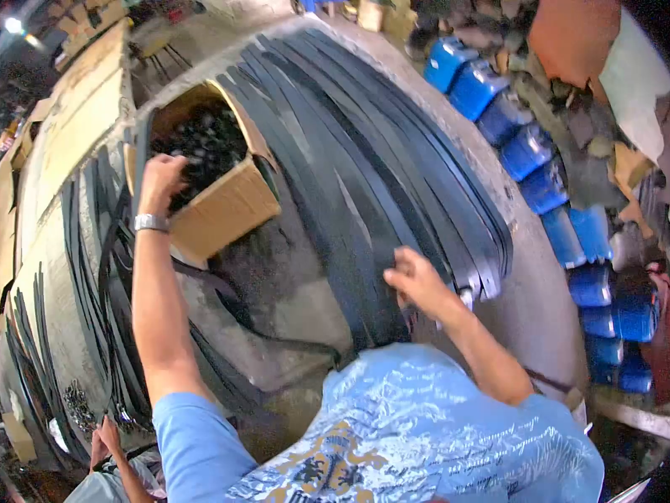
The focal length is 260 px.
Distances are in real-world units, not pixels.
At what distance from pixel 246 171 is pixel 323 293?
32.8cm

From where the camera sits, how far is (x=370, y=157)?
63.0 cm

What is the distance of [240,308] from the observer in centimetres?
61.0

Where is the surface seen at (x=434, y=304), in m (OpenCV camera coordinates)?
(0.147, 0.076, 0.353)

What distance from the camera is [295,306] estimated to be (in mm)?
592

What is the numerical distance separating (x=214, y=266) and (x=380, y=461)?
604 mm

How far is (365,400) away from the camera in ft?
0.90

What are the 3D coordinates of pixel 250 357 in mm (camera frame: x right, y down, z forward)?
(-213, 266, 586)

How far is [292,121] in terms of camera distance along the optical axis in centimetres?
66.4

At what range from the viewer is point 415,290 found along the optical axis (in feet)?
1.20

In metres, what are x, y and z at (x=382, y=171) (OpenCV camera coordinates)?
(0.121, -0.201, 0.622)

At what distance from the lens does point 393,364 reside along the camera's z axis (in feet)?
1.24

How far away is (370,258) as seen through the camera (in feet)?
1.93

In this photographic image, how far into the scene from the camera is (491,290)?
1.947ft

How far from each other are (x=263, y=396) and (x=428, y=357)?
0.42 m

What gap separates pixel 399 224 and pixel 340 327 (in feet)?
0.90

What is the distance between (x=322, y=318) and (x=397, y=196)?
0.34m

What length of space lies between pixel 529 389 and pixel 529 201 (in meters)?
1.61
